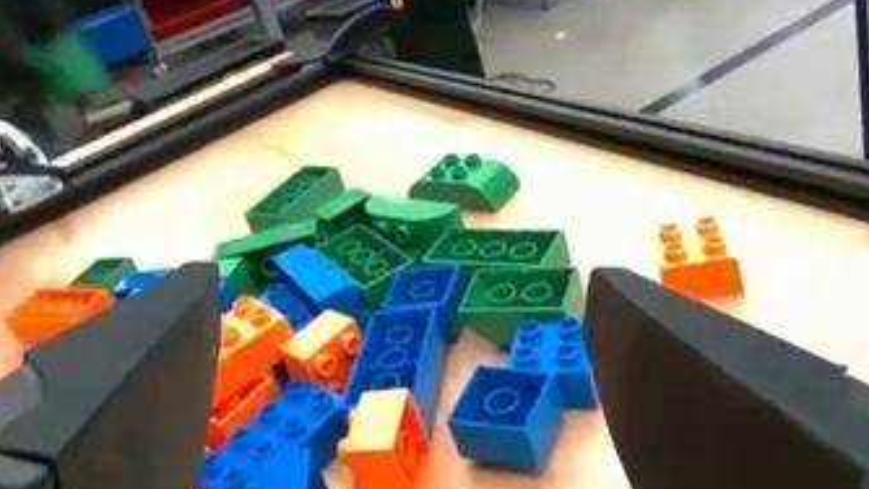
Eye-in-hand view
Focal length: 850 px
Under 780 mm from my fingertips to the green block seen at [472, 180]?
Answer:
Yes.
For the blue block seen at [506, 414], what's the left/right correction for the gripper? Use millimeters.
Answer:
right 52
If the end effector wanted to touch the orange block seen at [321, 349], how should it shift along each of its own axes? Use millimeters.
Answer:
left 17, down 155, forward 219
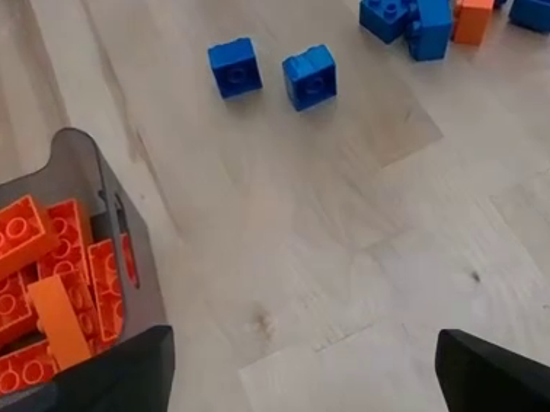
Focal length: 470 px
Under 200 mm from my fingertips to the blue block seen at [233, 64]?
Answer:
No.
